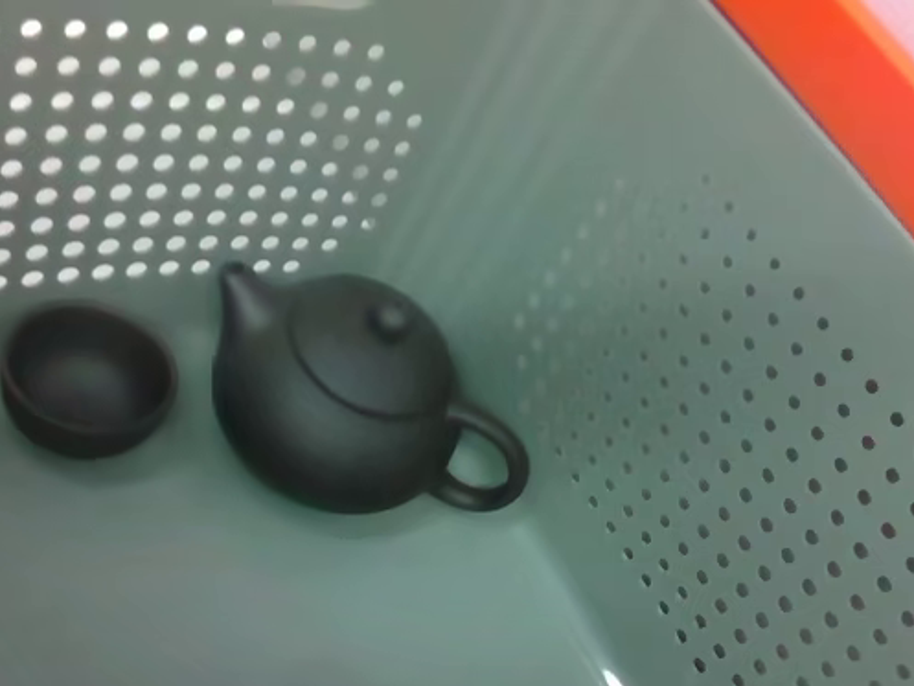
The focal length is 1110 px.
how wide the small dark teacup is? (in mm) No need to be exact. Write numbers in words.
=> forty-nine millimetres
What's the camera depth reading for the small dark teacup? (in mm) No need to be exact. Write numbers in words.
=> three hundred twenty-two millimetres
